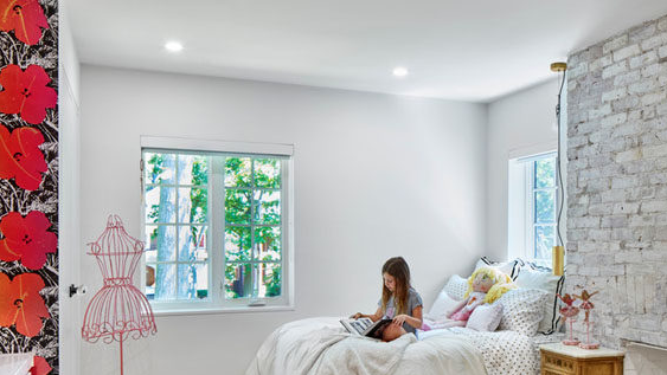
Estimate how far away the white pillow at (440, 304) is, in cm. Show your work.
Endpoints: (447, 291), (425, 318)
Real size ≈ 28.7 cm
Size in pixels = sqrt((447 - 425)^2 + (318 - 291)^2) = 35 px
Focal length ≈ 640 px
Distance = focal length * real size / size in pixels = 640 * 28.7 / 35 = 524.8 cm
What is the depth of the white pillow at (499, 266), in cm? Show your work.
Endpoints: (474, 266), (516, 270)
Real size ≈ 35.0 cm
Size in pixels = sqrt((516 - 474)^2 + (270 - 266)^2) = 42 px
Distance = focal length * real size / size in pixels = 640 * 35.0 / 42 = 533.3 cm
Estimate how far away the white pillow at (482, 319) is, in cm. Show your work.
Endpoints: (468, 317), (503, 317)
Real size ≈ 24.1 cm
Size in pixels = 503 - 468 = 35 px
Distance = focal length * real size / size in pixels = 640 * 24.1 / 35 = 440.7 cm
